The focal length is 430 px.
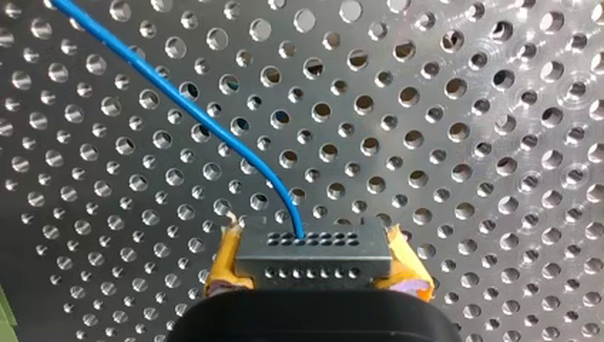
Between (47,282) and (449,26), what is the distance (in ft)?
0.839

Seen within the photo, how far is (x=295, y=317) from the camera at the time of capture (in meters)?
0.077

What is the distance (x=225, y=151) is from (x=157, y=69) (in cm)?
4.9

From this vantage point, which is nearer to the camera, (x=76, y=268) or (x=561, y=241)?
(x=561, y=241)

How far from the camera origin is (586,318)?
0.746 ft

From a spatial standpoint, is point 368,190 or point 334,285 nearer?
point 334,285

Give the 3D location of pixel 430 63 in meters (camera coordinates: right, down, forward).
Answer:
(0.056, -0.053, 0.189)

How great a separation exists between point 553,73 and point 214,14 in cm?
15.0

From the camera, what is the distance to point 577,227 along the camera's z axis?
209 millimetres

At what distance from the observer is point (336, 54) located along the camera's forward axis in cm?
19.0

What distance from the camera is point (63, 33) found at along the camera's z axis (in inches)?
7.80

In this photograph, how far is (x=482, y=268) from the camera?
222mm

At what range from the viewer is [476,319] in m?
0.234

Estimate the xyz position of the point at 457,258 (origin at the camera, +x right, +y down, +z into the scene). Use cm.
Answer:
(7.9, 3.9, 22.2)

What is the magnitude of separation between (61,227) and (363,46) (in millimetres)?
187

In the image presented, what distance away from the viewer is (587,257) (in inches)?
8.45

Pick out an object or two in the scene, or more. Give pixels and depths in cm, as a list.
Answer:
- connector (314, 245): 11.6 cm

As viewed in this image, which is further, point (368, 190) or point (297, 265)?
point (368, 190)
